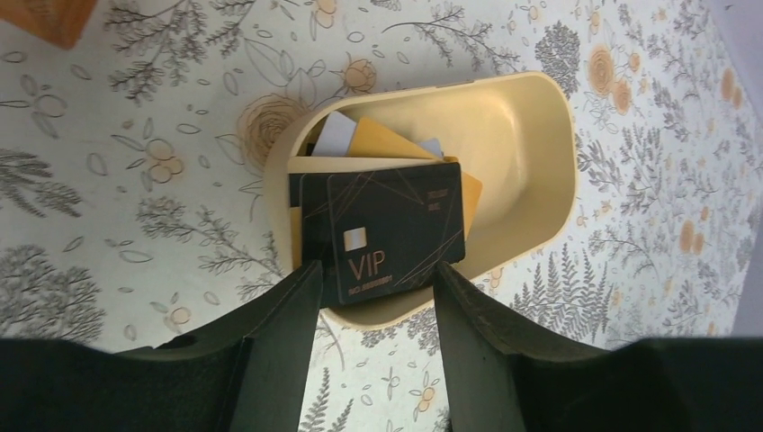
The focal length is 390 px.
In the photo, the beige oval dish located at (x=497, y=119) is found to the right of the gripper.
The axial distance from the jaws to the beige oval dish is 0.134 m.
